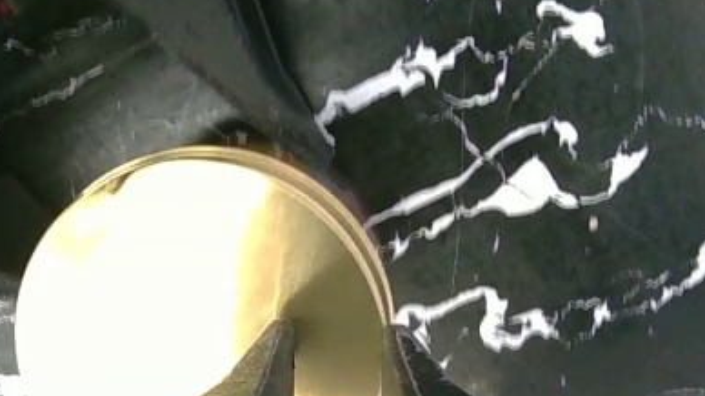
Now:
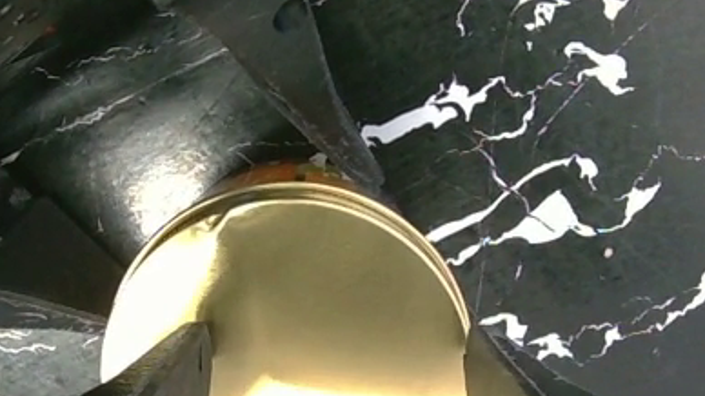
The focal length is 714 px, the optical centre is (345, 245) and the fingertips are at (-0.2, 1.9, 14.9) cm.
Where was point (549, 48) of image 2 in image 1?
[520, 8]
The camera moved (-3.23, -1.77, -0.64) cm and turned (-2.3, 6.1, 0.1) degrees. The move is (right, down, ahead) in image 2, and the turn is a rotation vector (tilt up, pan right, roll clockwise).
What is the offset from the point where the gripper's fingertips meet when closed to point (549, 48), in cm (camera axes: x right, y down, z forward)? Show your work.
Same point in image 1: (520, 8)
Lens distortion: small
Corrected for the turn = (520, 8) rotated by (2.3, -6.1, -0.1) degrees = (443, -19)
Shift in x = 443 - 549 = -106 px
Pixels from centre = 443 - 345 = 98 px
Depth = (focal length * move right - pixels from centre * move ahead) / shift = (714 * (-3.23) - 98 * (-0.64)) / (-106) = (-2306.22 - (-62.72)) / (-106) = -2243.5 / (-106) = 21.2 cm
Right of the camera = (x - centre x) * depth / focal length = (549 - 345) * 21.2 / 714 = 6.1 cm
Down from the camera = (y - centre y) * depth / focal length = (48 - 245) * 21.2 / 714 = -5.8 cm
From the fingertips = (right, down, depth) - fingertips = (6.1, -5.8, 21.2) - (-0.2, 1.9, 14.9) = (6.3, -7.7, 6.3) cm
Would the fingertips close on that exact spot? no
